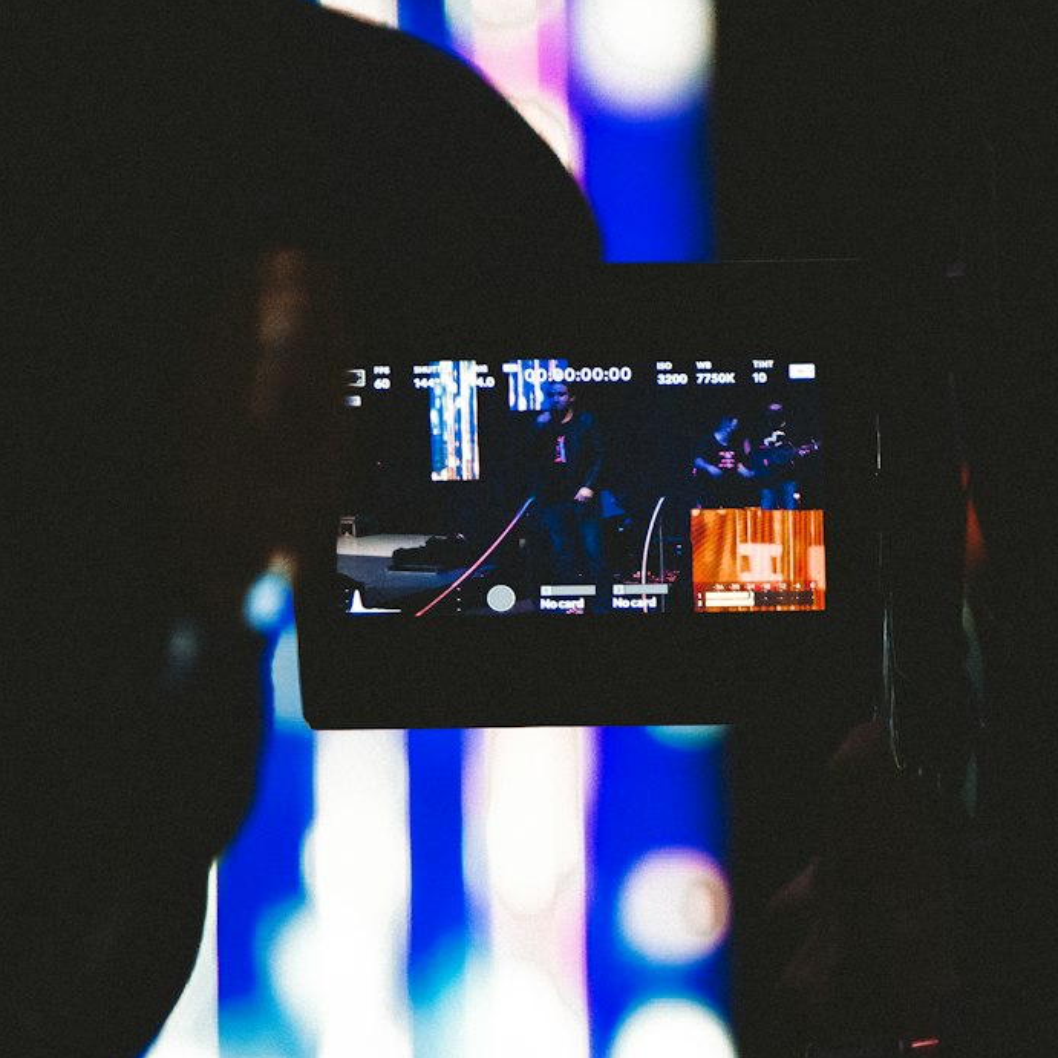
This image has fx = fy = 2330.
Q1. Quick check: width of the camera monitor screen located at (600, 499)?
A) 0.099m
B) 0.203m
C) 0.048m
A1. A)

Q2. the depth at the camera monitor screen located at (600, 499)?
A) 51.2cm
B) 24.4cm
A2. A)

